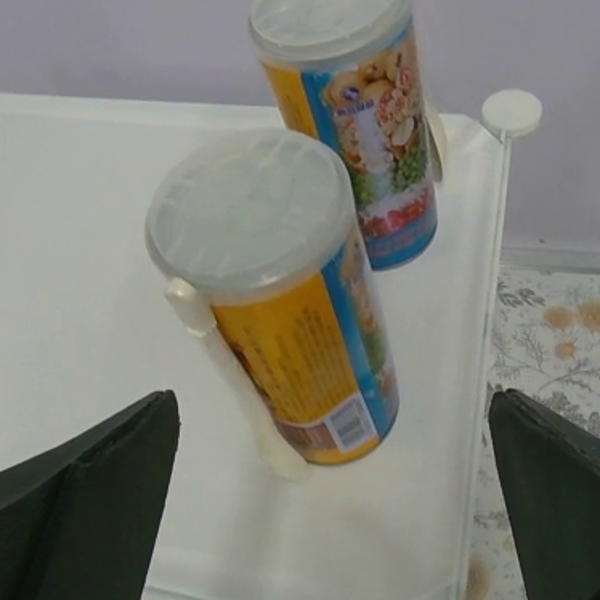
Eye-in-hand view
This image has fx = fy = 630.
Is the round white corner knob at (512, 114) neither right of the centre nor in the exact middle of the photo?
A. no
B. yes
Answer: A.
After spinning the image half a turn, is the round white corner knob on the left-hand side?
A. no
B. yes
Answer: B.
